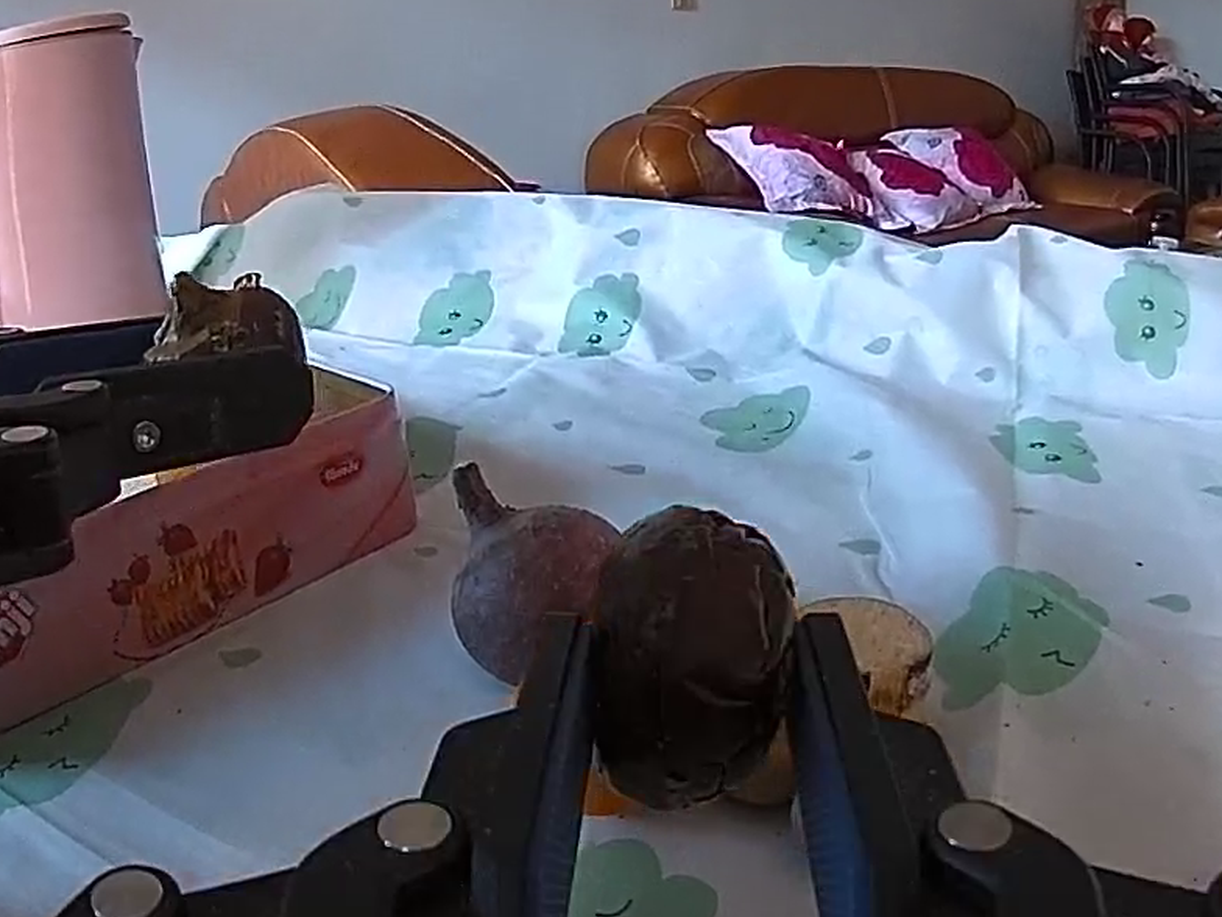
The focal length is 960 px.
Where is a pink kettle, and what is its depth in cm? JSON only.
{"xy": [60, 226], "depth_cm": 47.6}
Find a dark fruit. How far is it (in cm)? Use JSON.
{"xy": [691, 613], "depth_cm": 11.2}
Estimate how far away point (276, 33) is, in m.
2.28
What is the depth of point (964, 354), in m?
0.44
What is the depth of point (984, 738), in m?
0.20
